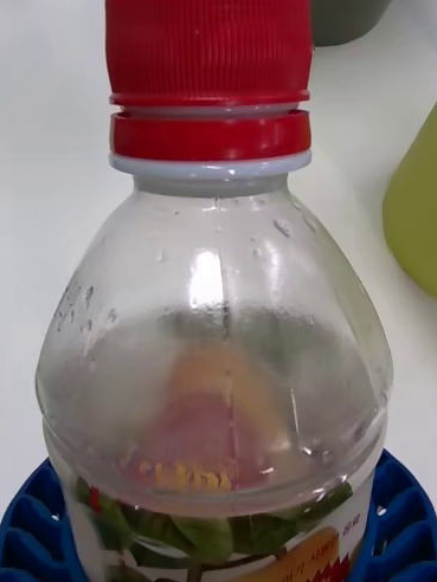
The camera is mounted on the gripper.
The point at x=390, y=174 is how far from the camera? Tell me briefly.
About 16.0 inches from the camera.

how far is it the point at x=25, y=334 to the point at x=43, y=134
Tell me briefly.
It's about 6.8 inches.

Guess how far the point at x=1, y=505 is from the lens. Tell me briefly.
Around 12.1 inches.

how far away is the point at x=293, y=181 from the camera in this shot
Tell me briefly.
I'd say 15.8 inches.

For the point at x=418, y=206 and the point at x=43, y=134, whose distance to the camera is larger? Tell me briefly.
The point at x=43, y=134 is the more distant one.

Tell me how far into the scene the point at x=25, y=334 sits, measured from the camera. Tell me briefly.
13.5 inches or so.

